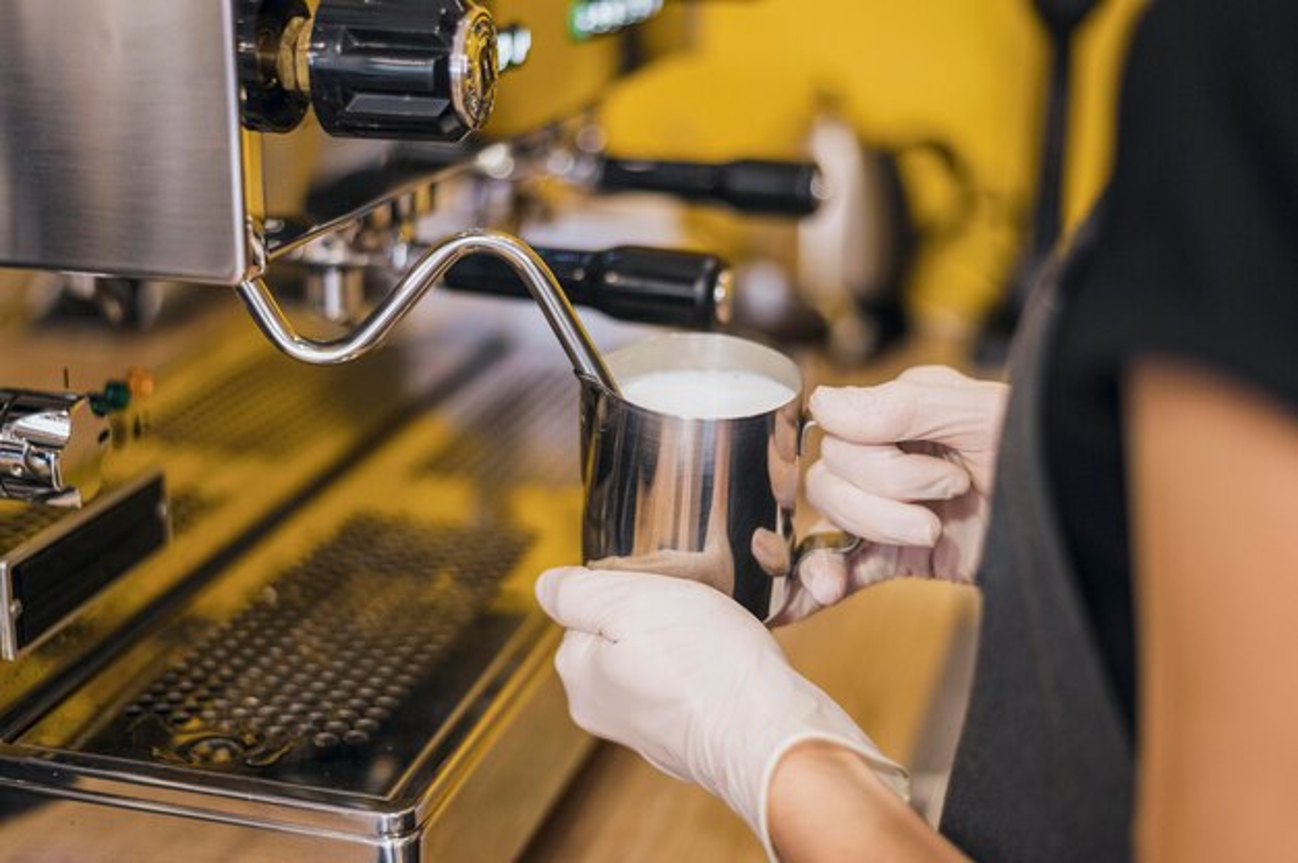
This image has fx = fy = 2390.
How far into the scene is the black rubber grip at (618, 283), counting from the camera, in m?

1.059 m

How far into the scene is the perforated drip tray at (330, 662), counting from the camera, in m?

1.048 m

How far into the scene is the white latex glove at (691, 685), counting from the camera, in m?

0.939 m

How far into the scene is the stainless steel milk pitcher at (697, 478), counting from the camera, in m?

0.923 m

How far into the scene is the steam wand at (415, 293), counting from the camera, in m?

0.920 m

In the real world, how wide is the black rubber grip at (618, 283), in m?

0.031 m

